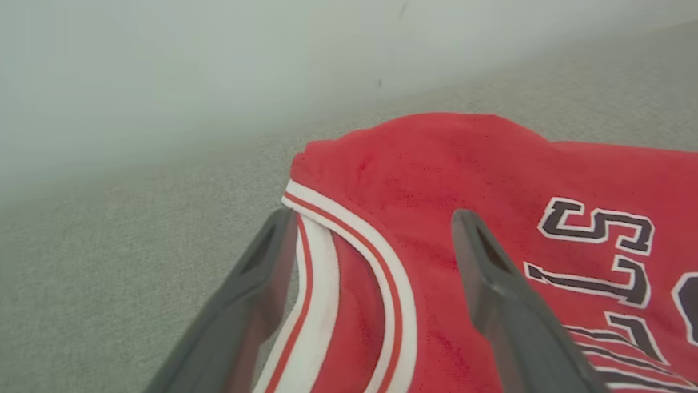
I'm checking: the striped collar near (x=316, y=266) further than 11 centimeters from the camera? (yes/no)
yes
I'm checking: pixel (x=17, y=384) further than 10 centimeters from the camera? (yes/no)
yes
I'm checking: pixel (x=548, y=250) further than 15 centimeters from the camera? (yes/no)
yes
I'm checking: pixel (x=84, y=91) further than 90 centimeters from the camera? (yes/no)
no
